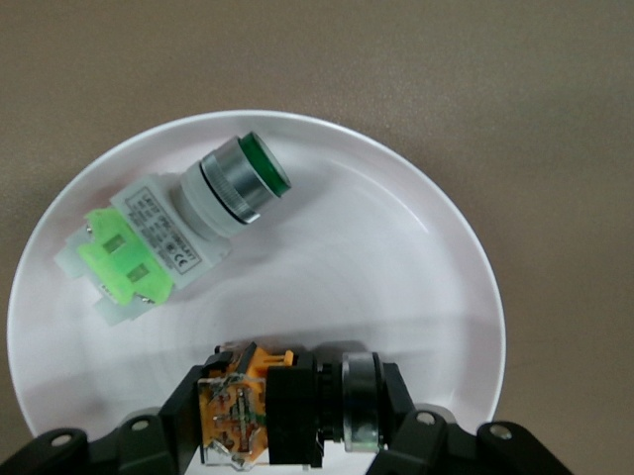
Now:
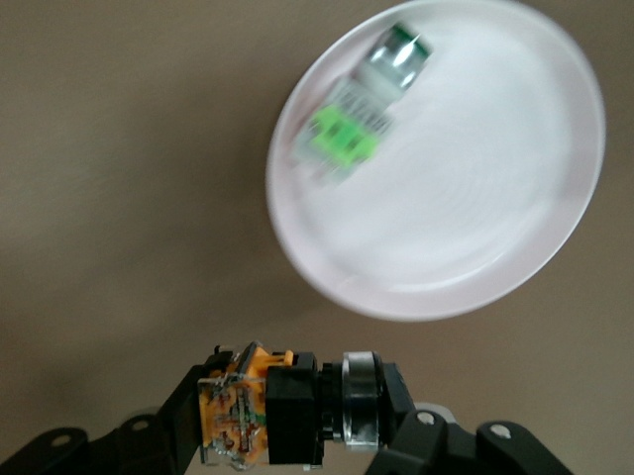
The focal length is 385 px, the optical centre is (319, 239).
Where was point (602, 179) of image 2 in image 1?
hidden
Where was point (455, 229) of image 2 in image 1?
hidden
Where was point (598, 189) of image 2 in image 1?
hidden
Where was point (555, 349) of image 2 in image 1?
out of view
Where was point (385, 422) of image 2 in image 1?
on the gripper
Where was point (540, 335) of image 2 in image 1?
out of view
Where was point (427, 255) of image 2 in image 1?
hidden
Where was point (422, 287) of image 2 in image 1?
out of view
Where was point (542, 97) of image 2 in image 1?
[438, 291]
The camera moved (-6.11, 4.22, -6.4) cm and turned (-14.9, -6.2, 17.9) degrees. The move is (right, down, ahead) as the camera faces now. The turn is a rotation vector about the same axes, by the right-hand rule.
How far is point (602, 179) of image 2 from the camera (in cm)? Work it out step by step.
Match in image 1: hidden, so can't triangulate
Estimated depth ~ 23.6 cm
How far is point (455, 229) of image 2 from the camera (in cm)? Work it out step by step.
Match in image 1: hidden, so can't triangulate
Estimated depth ~ 24.6 cm
